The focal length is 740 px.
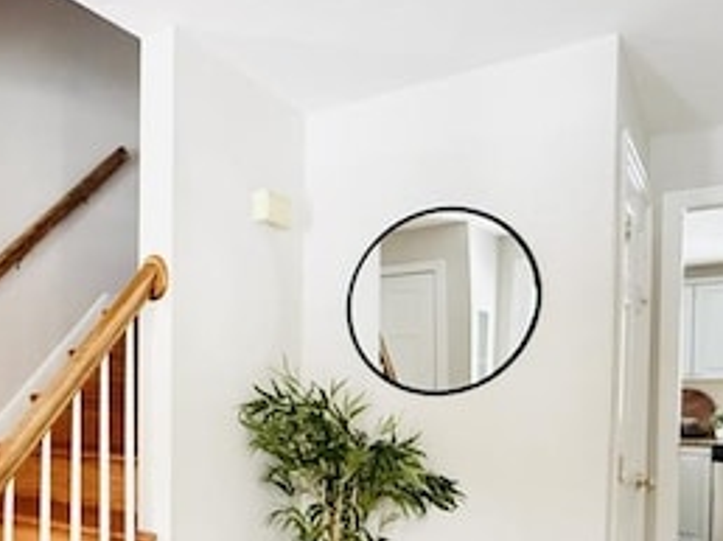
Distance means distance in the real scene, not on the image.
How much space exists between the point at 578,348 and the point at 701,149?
139 centimetres

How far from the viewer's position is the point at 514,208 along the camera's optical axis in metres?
2.66

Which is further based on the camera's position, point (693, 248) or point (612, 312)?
point (693, 248)

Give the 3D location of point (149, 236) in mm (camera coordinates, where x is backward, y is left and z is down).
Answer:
(-2153, 626, -103)

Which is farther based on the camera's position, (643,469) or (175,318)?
(643,469)

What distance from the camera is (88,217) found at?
334cm

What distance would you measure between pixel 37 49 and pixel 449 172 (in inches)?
68.6

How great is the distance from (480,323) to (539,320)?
180mm

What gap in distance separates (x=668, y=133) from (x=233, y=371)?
2139 millimetres

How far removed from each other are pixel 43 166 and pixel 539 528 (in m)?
2.40

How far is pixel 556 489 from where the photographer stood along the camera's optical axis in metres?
2.47

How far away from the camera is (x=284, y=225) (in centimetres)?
276

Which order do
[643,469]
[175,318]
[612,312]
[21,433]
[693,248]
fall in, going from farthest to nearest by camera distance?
[693,248] > [643,469] > [612,312] > [175,318] > [21,433]

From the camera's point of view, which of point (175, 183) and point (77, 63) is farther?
point (77, 63)

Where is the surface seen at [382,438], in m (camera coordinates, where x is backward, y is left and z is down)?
(-2.67, -0.06, 0.60)

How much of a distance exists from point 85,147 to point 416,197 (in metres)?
1.59

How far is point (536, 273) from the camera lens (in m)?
2.60

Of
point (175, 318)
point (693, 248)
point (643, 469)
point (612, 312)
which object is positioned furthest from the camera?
point (693, 248)

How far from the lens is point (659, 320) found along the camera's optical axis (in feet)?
11.3

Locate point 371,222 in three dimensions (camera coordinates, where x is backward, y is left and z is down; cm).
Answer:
(-285, -1, -15)

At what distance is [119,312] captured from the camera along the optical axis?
1.95 metres

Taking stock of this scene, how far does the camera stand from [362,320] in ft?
9.11

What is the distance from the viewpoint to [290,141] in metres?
2.88
